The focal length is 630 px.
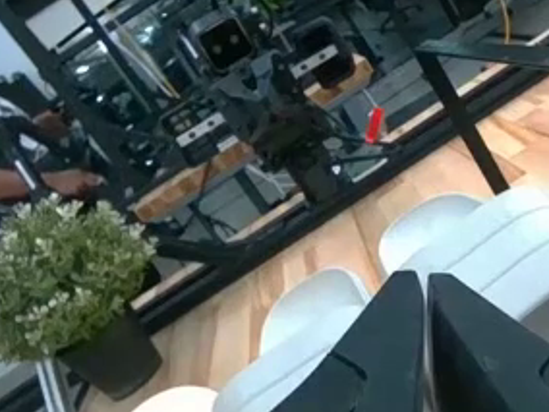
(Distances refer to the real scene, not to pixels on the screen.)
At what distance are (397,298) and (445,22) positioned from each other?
4.780 m

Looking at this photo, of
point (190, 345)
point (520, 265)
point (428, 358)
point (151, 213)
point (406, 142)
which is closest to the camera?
point (428, 358)

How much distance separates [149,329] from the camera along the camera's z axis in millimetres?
812

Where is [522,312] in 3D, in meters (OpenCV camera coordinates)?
(0.093, 0.040, 0.225)

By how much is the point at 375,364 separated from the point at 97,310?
581mm

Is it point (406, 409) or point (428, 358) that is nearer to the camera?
point (406, 409)

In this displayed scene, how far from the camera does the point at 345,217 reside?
745 millimetres

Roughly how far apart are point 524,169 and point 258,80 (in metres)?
0.261

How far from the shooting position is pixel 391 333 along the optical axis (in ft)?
0.261

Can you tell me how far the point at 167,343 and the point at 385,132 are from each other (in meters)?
0.396

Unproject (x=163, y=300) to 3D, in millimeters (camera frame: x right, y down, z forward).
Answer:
(-134, 118, 825)

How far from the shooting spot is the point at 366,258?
610mm

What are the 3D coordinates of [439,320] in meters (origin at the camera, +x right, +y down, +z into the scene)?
(0.023, 0.016, 0.086)

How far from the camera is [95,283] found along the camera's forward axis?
62.6cm

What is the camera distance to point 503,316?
0.269ft

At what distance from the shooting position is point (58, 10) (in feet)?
16.230

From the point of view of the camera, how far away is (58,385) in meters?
0.716

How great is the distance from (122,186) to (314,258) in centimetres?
141.4

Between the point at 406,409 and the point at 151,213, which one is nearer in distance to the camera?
the point at 406,409

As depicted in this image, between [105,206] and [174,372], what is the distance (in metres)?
0.191

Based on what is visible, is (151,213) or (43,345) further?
(151,213)

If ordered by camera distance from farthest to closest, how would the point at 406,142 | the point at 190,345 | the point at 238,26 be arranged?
the point at 406,142
the point at 190,345
the point at 238,26

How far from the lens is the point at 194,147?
0.624 m
